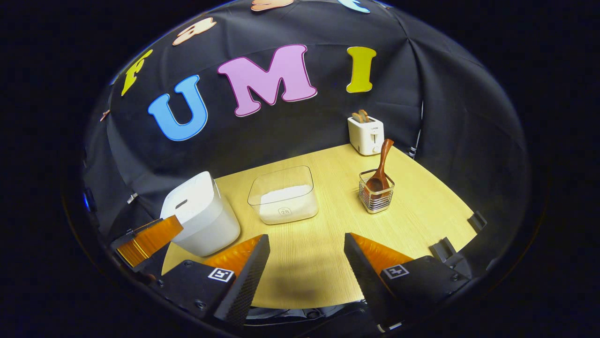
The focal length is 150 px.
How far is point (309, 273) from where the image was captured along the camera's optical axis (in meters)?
0.28

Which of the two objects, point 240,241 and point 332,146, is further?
point 332,146

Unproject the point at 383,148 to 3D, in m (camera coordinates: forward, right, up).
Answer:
(0.360, 0.223, 0.076)

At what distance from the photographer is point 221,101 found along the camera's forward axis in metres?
0.48

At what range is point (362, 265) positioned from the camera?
84mm

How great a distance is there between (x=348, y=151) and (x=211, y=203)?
0.66 m

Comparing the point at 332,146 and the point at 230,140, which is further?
the point at 332,146

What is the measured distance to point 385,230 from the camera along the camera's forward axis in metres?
0.33

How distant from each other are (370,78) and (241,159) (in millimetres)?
803

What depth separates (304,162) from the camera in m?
0.75

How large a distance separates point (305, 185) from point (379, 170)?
273 mm

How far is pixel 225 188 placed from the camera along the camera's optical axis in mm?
709

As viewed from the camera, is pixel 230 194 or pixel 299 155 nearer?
pixel 230 194

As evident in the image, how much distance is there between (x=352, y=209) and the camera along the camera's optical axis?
42.9cm

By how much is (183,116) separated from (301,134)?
1.887ft

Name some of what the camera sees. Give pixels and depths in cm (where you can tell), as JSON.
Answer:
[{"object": "wire chopstick holder", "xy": [377, 196]}, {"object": "toaster", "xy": [366, 134], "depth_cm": 58.6}, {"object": "wooden spoon", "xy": [381, 169], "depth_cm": 37.1}, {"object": "bench", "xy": [422, 211], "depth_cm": 32.6}]

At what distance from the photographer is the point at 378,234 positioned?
32.7 cm

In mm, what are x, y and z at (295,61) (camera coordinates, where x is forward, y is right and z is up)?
(428, -22, 489)
